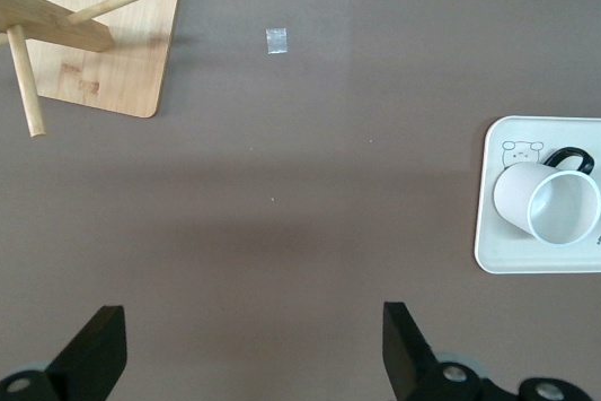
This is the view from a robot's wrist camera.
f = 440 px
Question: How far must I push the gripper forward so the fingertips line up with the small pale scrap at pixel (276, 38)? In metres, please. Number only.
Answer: 0.386

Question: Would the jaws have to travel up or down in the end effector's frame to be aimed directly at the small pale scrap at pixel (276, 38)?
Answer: up

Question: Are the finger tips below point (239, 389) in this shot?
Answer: no

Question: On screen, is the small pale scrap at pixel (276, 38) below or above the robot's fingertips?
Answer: above

